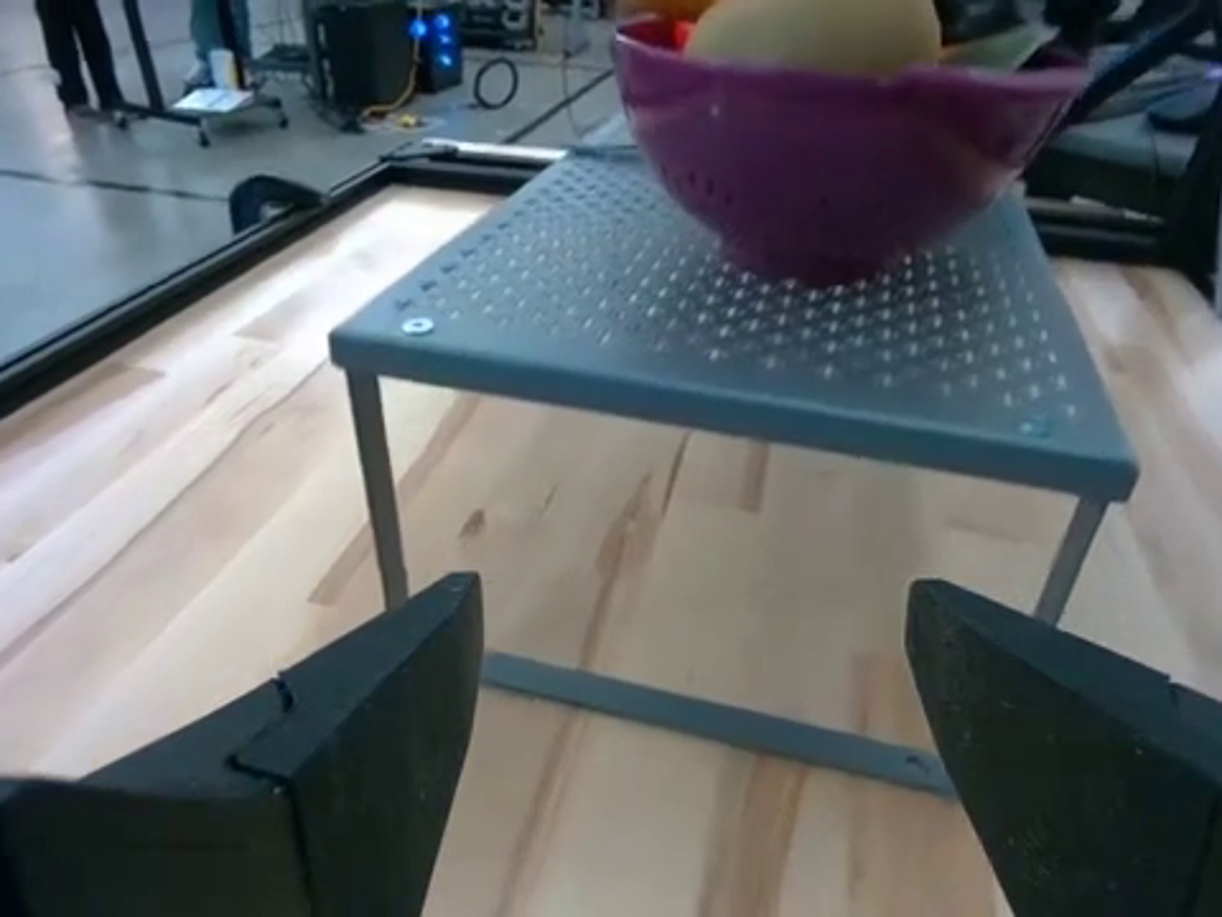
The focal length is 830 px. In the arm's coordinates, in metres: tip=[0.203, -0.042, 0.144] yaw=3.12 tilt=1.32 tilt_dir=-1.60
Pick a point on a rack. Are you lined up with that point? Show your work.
Rack: pixel (770, 357)
Spot straight below the gripper: below the image
Gap right in the image ≈ 0.035 m
Gap up in the image ≈ 0.142 m
Image right, in the arm's axes = (cos(yaw), sin(yaw)) = (cos(3.12), sin(3.12)) = (-1.000, 0.022)
Image up, in the arm's axes = (-sin(yaw), cos(yaw)) = (-0.022, -1.000)
Move = gap right × image right + gap up × image up = 0.035 × (-1.000, 0.022) + 0.142 × (-0.022, -1.000) = (-0.038, -0.141) m
Target = tip + move = (0.203, -0.042) + (-0.038, -0.141) = (0.165, -0.183) m
Distance to move = √((-0.038)² + (-0.141)²) = 0.146 m
Lined up (within 0.02 m)? 0.146 ≥ 0.02, so no
